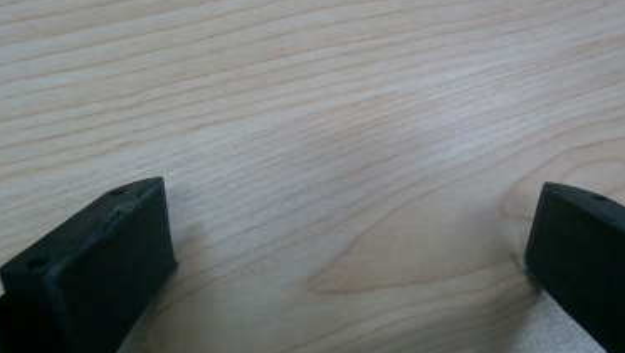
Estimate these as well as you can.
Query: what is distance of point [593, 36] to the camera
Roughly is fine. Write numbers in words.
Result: thirteen centimetres
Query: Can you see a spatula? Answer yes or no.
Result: no
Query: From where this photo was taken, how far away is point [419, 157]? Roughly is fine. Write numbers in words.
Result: eleven centimetres
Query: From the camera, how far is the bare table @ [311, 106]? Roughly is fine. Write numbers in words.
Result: twelve centimetres
